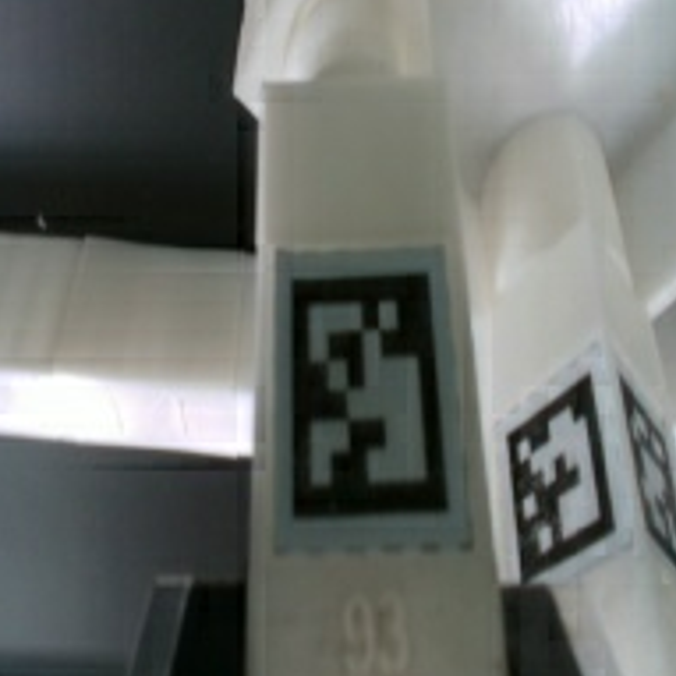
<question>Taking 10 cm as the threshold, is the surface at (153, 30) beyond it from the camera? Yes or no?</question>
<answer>Yes</answer>
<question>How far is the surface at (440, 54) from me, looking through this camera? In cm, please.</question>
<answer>Somewhere near 14.1 cm.</answer>
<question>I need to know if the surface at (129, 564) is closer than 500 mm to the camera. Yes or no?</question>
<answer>Yes</answer>
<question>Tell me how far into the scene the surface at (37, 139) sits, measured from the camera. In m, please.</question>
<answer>Around 0.161 m.</answer>
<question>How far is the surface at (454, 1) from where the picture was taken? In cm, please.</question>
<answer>The surface at (454, 1) sits about 13.4 cm away.</answer>
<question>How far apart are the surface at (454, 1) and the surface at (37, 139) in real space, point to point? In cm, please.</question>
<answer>Straight line: 12.0 cm.</answer>
